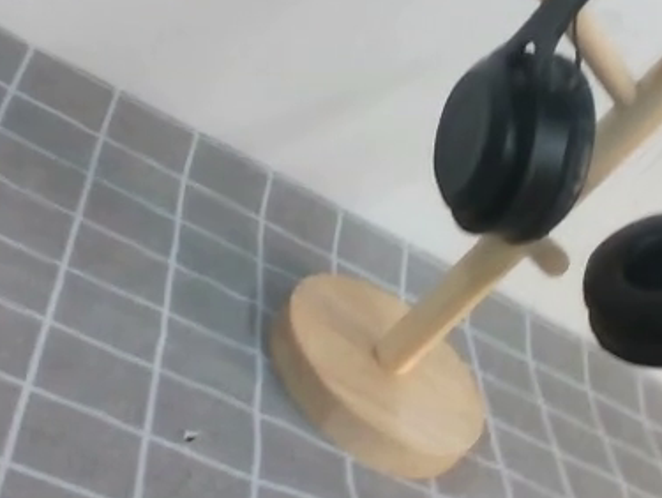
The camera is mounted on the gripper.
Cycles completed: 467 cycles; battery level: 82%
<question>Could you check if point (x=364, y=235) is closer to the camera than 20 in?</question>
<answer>no</answer>
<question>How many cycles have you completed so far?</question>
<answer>I have completed 467 cycles.</answer>
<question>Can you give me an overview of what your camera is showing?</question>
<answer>A pale wooden stand with a round base sits on a grey surface patterned with a grid of white lines. Black headphones are on the stand, partly cut off by the edge of the view. The background behind them is plain and whitish.</answer>
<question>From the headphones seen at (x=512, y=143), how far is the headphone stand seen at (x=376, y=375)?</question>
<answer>6.8 in</answer>
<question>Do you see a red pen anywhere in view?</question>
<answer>No, there isn't one.</answer>
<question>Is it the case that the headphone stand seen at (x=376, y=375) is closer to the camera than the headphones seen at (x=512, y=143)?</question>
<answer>no</answer>
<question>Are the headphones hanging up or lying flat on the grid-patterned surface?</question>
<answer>They are hanging up on the stand.</answer>
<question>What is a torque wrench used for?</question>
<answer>It is used to tighten bolts or nuts to a specific torque.</answer>
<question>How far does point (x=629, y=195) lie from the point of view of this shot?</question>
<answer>27.2 in</answer>
